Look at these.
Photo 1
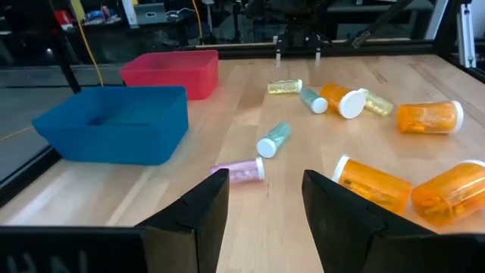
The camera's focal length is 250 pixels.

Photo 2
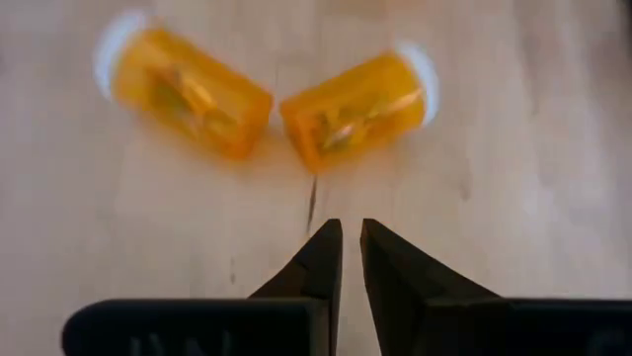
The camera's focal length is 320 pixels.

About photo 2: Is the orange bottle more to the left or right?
Left.

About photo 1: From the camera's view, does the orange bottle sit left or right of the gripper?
Right.

